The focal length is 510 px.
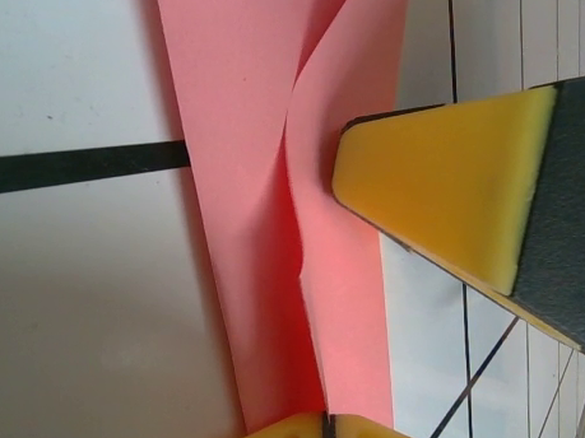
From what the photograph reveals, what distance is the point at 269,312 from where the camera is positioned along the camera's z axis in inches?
3.61

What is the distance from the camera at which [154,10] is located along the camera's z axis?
0.245 ft

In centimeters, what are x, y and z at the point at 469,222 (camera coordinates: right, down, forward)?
(3.0, 0.1, 8.4)

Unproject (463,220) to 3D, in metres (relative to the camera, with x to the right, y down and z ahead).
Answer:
(0.029, 0.000, 0.085)

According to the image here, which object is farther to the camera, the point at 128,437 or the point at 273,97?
the point at 273,97

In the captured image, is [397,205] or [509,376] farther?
[509,376]

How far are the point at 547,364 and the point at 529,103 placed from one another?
29.5 centimetres

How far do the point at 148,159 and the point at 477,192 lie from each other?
5.3 cm

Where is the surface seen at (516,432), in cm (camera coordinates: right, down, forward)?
(11.9, 11.3, 25.3)

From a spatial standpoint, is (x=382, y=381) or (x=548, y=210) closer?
(x=548, y=210)

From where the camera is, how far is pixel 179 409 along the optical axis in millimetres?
77

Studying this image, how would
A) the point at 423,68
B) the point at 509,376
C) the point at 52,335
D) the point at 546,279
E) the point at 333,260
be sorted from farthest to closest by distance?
the point at 509,376
the point at 423,68
the point at 333,260
the point at 546,279
the point at 52,335

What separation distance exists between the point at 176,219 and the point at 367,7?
71mm

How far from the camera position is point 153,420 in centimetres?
7.3

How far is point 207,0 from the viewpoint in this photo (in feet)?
0.263

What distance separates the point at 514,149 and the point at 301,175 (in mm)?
38

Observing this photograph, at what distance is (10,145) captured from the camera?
0.059 metres

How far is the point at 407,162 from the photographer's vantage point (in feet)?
0.301

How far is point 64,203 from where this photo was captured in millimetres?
64

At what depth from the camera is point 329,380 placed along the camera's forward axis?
108 millimetres

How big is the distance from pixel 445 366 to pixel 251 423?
0.101 m

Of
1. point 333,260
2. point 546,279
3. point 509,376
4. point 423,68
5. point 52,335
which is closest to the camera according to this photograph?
point 52,335

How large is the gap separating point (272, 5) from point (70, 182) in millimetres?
49
